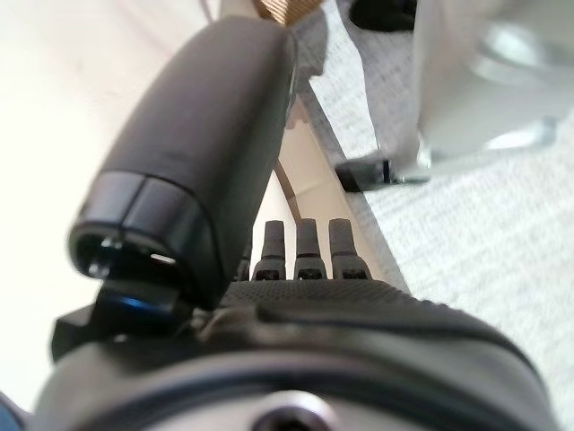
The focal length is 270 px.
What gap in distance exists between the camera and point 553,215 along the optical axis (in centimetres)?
48.3

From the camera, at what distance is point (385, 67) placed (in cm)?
55.9

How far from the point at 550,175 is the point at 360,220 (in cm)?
33.3

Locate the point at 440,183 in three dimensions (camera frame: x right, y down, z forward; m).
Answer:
(0.341, -0.059, 0.528)

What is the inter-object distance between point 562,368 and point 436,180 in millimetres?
450

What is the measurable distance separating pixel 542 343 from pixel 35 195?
2.743 ft

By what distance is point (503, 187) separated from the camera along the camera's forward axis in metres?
0.501

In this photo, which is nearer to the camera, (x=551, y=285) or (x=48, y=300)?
(x=48, y=300)

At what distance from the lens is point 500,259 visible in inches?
20.08

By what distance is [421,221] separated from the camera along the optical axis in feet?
1.772

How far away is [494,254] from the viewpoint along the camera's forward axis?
1.680ft

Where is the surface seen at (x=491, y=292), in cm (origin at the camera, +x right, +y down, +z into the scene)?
(43.5, 15.1, 52.1)

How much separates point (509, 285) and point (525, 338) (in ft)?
0.373

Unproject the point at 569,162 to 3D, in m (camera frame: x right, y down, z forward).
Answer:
(0.542, -0.090, 0.471)

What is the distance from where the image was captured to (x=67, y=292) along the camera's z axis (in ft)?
0.805

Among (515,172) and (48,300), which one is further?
(515,172)

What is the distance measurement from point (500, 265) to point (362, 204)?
0.897 feet

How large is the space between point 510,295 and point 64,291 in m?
0.709

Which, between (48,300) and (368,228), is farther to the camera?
(368,228)

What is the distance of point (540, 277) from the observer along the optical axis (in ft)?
1.634

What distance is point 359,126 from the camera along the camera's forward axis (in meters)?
0.579
